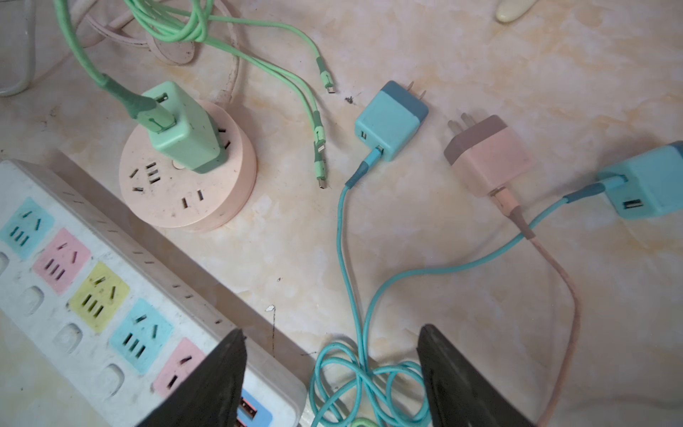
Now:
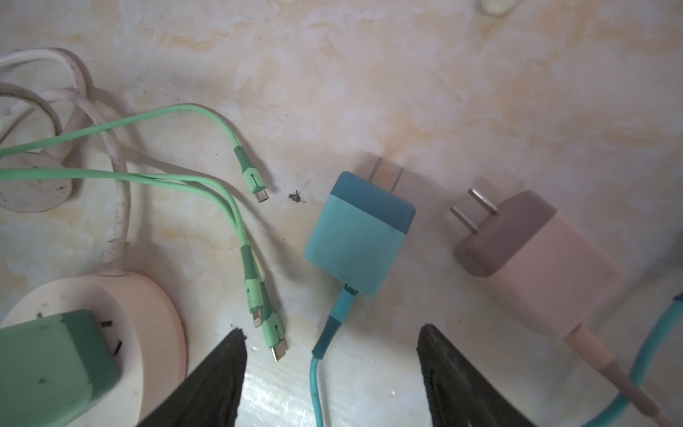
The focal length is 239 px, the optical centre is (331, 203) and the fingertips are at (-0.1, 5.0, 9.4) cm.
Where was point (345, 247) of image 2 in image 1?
[382, 120]
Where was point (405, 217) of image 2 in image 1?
[422, 112]
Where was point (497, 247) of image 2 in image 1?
[469, 139]
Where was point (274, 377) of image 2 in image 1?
[312, 202]
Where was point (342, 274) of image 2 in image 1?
[377, 135]
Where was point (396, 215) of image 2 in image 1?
[417, 109]
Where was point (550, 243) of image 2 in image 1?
[499, 141]
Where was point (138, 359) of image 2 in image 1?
[240, 153]
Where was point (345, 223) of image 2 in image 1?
[385, 107]
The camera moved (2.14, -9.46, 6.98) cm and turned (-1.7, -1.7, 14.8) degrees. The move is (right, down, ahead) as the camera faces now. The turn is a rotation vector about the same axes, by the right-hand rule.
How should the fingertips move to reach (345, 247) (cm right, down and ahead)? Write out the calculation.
In image 1: (382, 120)
Lens distortion: small
Without the rotation = (382, 120) rotated by (1.7, 1.7, -14.8) degrees = (366, 100)
Parallax in y = 100 − 247 = -147 px
Pixels from centre = 100 − 203 = -103 px
Depth = (focal length × move down − pixels from centre × move ahead) ÷ parallax = (239 × (-9.46) − (-103) × 6.98) ÷ (-147) = (-2260.94 − (-718.94)) ÷ (-147) = -1542 ÷ (-147) = 10.5 cm
Right of the camera = (x − centre x) × depth ÷ focal length = (345 − 331) × 10.5 ÷ 239 = 0.6 cm
Down from the camera = (y − centre y) × depth ÷ focal length = (247 − 203) × 10.5 ÷ 239 = 1.9 cm
From the fingertips = (right, down, depth) − fingertips = (0.6, 1.9, 10.5) − (-0.1, 5.0, 9.4) = (0.7, -3.1, 1.1) cm
Between the fingers? no
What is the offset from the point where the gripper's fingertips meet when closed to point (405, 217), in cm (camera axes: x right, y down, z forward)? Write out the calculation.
In image 1: (422, 112)
Lens distortion: small
Without the rotation = (422, 112) rotated by (1.7, 1.7, -14.8) degrees = (403, 81)
Parallax in y = 81 − 217 = -136 px
Pixels from centre = 81 − 203 = -122 px
Depth = (focal length × move down − pixels from centre × move ahead) ÷ parallax = (239 × (-9.46) − (-122) × 6.98) ÷ (-136) = (-2260.94 − (-851.56)) ÷ (-136) = -1409.38 ÷ (-136) = 10.4 cm
Right of the camera = (x − centre x) × depth ÷ focal length = (405 − 331) × 10.4 ÷ 239 = 3.2 cm
Down from the camera = (y − centre y) × depth ÷ focal length = (217 − 203) × 10.4 ÷ 239 = 0.6 cm
From the fingertips = (right, down, depth) − fingertips = (3.2, 0.6, 10.4) − (-0.1, 5.0, 9.4) = (3.3, -4.4, 1.0) cm
Between the fingers? no
